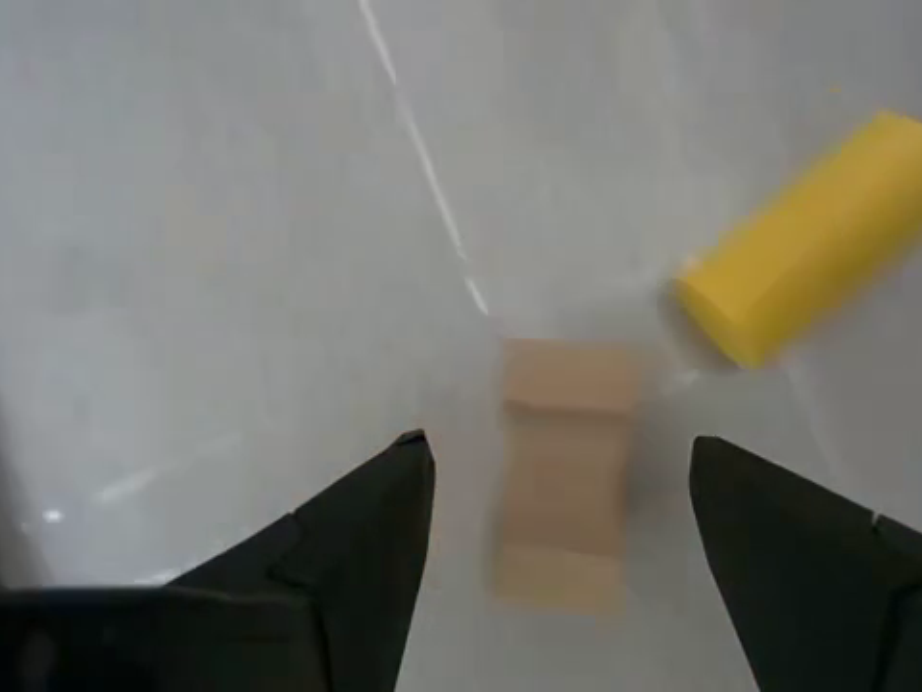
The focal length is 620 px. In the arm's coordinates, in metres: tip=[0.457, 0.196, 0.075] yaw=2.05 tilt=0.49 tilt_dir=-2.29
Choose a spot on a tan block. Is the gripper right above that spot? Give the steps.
Tan block: pixel (563, 468)
Spot straight below the gripper: (582, 450)
Error right in the image ≈ -0.005 m
Error up in the image ≈ -0.004 m
Image right, in the arm's axes = (cos(yaw), sin(yaw)) = (cos(2.05), sin(2.05)) = (-0.461, 0.887)
Image up, in the arm's axes = (-sin(yaw), cos(yaw)) = (-0.887, -0.461)
Move = error right × image right + error up × image up = -0.005 × (-0.461, 0.887) + (-0.004) × (-0.887, -0.461) = (0.006, -0.003) m
Target = tip + move = (0.457, 0.196) + (0.006, -0.003) = (0.463, 0.193) m
Length of the move = √(0.006² + (-0.003)²) = 0.007 m
Lined up (within 0.02 m)? 0.007 < 0.02, so yes
